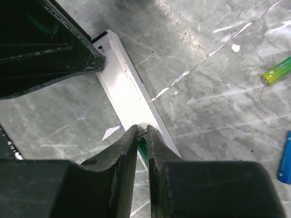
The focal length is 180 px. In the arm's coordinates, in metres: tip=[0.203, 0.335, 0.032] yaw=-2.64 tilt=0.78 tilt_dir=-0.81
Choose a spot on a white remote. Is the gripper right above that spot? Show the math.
White remote: at (128, 87)
Where the gripper would land: (143, 129)
Error right in the image ≈ -0.013 m
Error up in the image ≈ 0.036 m
Image right, in the arm's axes = (cos(yaw), sin(yaw)) = (cos(-2.64), sin(-2.64)) = (-0.877, -0.481)
Image up, in the arm's axes = (-sin(yaw), cos(yaw)) = (0.481, -0.877)
Move = error right × image right + error up × image up = -0.013 × (-0.877, -0.481) + 0.036 × (0.481, -0.877) = (0.029, -0.025) m
Target = tip + move = (0.203, 0.335) + (0.029, -0.025) = (0.232, 0.310) m
Distance to move = √(0.029² + (-0.025)²) = 0.038 m
Lined up (within 0.02 m)? 0.038 ≥ 0.02, so no
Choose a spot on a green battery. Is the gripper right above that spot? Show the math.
Green battery: at (142, 150)
Where the gripper would land: (143, 129)
Error right in the image ≈ -0.001 m
Error up in the image ≈ -0.019 m
Image right, in the arm's axes = (cos(yaw), sin(yaw)) = (cos(-2.64), sin(-2.64)) = (-0.877, -0.481)
Image up, in the arm's axes = (-sin(yaw), cos(yaw)) = (0.481, -0.877)
Move = error right × image right + error up × image up = -0.001 × (-0.877, -0.481) + (-0.019) × (0.481, -0.877) = (-0.008, 0.017) m
Target = tip + move = (0.203, 0.335) + (-0.008, 0.017) = (0.195, 0.352) m
Distance to move = √((-0.008)² + 0.017²) = 0.019 m
Lined up (within 0.02 m)? 0.019 < 0.02, so yes
